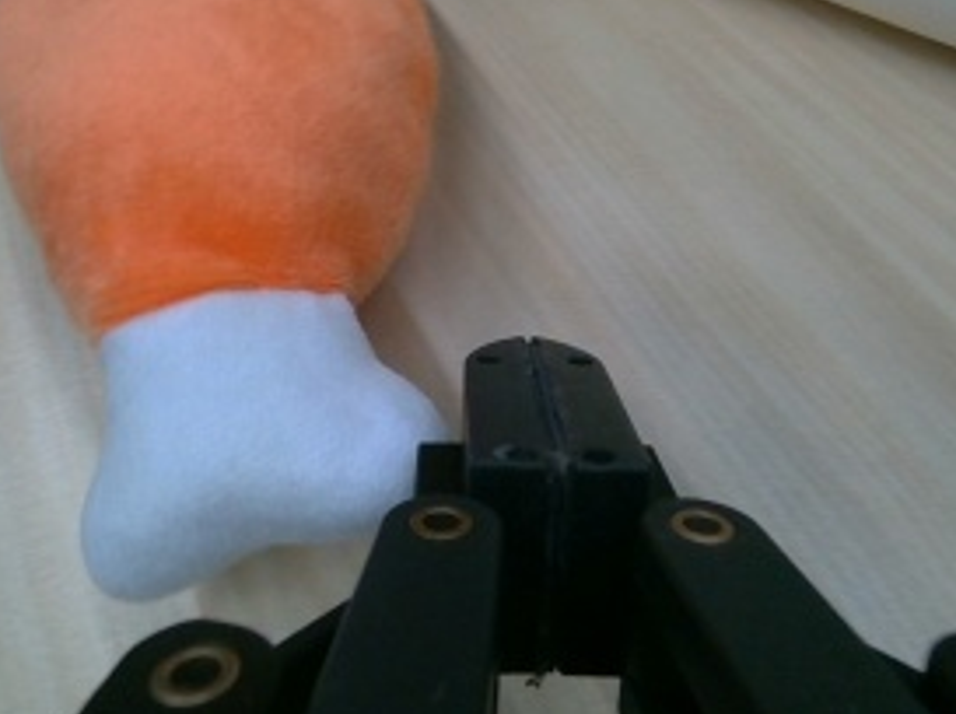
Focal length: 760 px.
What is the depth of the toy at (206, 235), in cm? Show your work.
Physical size: about 5.9 cm
Opposite edges: (49, 269), (419, 191)
Size in the image = sqrt((419 - 49)^2 + (269 - 191)^2) = 378 px
Distance = focal length * physical size / size in the image = 760 * 5.9 / 378 = 11.9 cm
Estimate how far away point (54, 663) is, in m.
0.12
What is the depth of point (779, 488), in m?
0.12
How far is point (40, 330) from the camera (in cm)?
14.6
